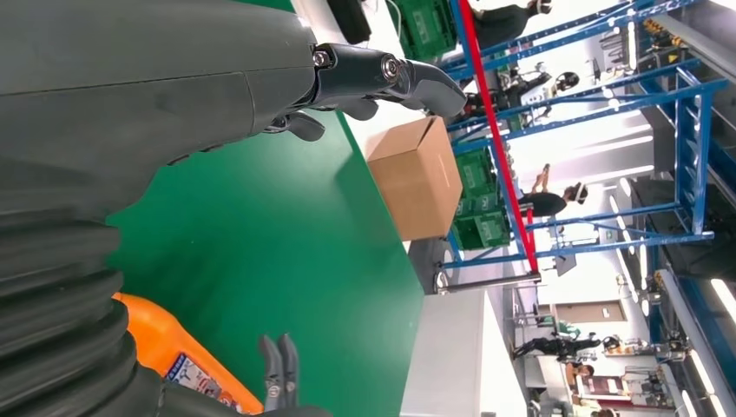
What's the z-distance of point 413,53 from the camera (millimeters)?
2314 mm from the camera.
